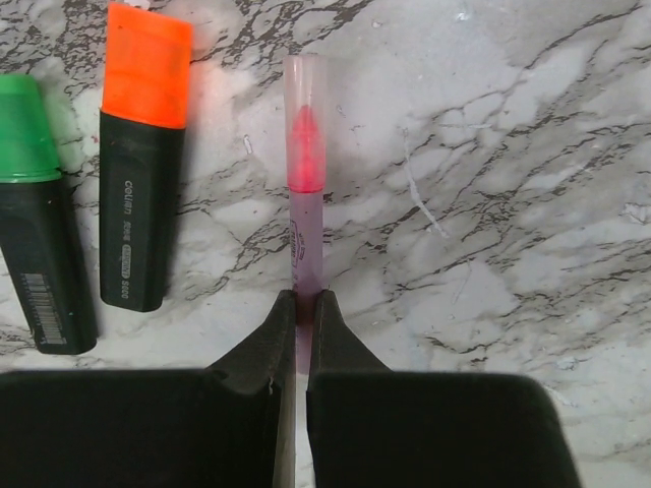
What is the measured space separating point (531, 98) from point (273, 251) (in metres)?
0.11

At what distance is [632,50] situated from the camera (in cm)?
13.1

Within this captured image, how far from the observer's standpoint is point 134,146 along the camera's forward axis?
0.424 ft

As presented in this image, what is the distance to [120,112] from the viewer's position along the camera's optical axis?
0.411 ft

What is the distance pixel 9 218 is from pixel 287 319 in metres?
0.11

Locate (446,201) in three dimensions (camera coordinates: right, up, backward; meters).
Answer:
(0.044, 0.018, -0.150)

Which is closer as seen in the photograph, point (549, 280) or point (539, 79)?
point (539, 79)

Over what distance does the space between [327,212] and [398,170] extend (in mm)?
31

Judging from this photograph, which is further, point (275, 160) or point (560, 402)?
point (560, 402)

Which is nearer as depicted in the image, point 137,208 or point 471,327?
point 137,208

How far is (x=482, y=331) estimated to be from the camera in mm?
168

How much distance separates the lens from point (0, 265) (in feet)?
0.54

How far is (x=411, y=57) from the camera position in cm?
13.3

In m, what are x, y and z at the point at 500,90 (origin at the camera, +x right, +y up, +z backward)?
(0.059, 0.054, -0.136)

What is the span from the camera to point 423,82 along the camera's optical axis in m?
0.14

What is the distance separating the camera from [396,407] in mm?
33

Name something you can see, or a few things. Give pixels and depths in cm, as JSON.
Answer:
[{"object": "pink pen", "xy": [305, 173], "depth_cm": 12.6}, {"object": "bench", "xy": [509, 153], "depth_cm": 14.3}]
